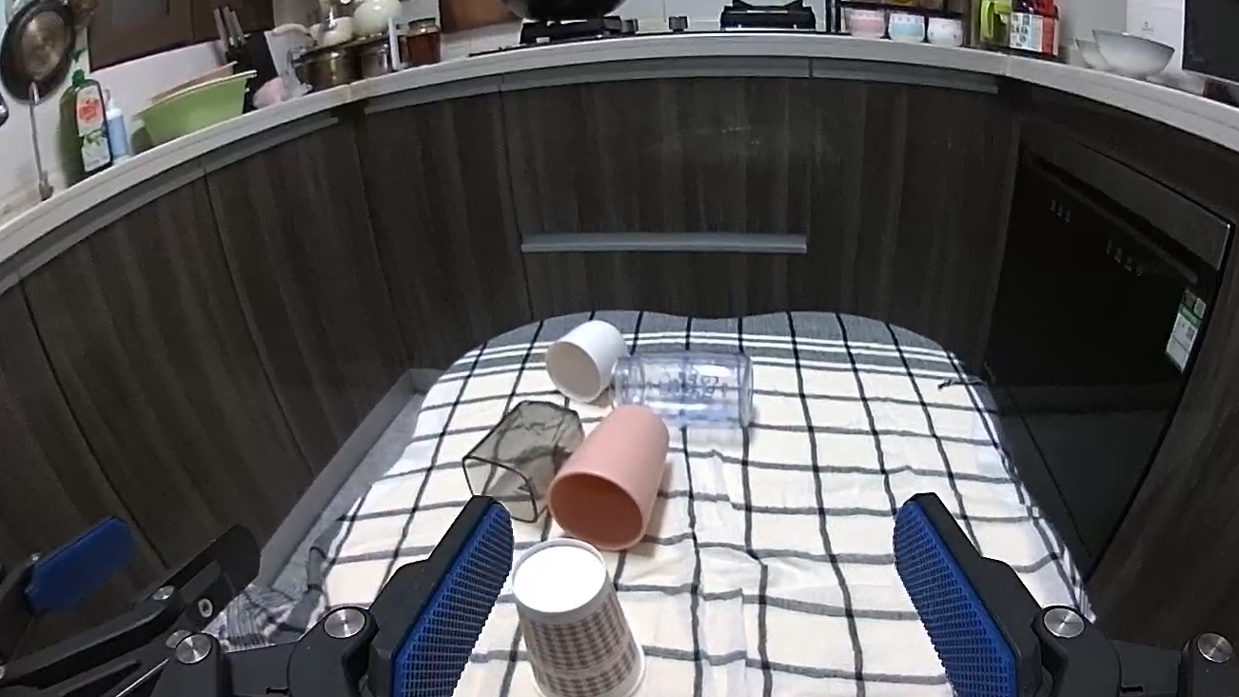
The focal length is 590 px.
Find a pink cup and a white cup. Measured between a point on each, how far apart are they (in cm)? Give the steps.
Pink cup: at (600, 498), depth ≈ 42.2 cm
White cup: at (580, 360), depth ≈ 55.4 cm
Gap across the image ≈ 10.8 cm
Depth gap = 55.4 - 42.2 = 13.2 cm
Total distance = √(gap across the image² + depth gap²) = √(10.8² + 13.2²) = 17.1 cm
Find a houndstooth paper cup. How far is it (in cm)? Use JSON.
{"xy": [585, 652], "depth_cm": 27.2}
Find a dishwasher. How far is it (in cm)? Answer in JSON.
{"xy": [1113, 262], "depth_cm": 63.8}
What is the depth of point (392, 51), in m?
1.32
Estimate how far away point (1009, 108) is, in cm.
92.7
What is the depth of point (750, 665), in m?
0.32
